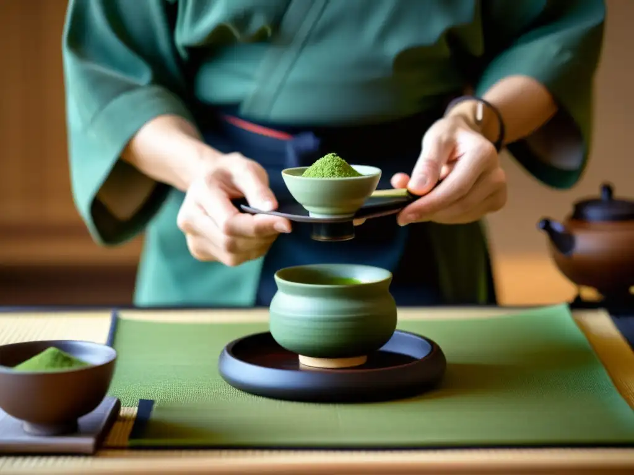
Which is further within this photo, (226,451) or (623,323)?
(623,323)

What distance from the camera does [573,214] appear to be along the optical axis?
4.55ft

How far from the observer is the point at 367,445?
81cm

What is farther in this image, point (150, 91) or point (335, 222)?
point (150, 91)

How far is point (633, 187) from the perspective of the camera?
3707mm

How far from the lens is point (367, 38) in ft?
4.35

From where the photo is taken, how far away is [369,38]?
1.33m

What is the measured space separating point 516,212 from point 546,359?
2721 millimetres

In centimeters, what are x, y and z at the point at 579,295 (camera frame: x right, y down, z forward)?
(41, 9, 138)

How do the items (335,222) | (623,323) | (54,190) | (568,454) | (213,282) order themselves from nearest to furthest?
(568,454), (335,222), (623,323), (213,282), (54,190)

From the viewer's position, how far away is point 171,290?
5.06 feet

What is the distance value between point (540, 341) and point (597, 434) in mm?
354

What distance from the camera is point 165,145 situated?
1.29 m

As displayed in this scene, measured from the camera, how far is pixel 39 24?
3291 mm

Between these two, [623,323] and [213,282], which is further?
[213,282]

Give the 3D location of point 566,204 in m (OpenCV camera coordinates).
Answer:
(1.05, -0.14, 3.70)

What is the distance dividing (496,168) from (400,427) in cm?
49

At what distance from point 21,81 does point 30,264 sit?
2.41 ft

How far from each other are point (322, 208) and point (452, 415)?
0.27 m

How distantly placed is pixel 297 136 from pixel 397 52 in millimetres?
202

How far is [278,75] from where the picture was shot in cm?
135

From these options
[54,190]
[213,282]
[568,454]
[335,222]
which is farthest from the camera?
[54,190]

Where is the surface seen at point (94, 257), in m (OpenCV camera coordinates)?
(-0.92, 0.08, 3.62)
